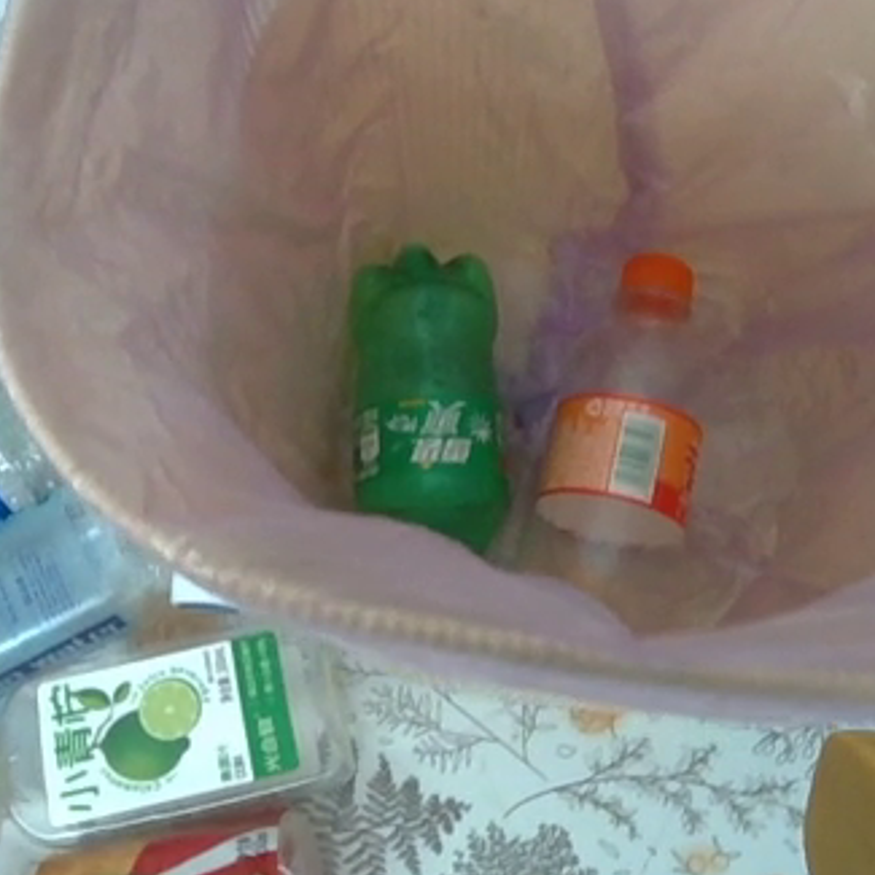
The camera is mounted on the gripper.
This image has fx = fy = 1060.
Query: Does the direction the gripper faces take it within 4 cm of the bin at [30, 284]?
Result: nope
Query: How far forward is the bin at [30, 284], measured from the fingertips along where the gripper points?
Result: 9.5 cm
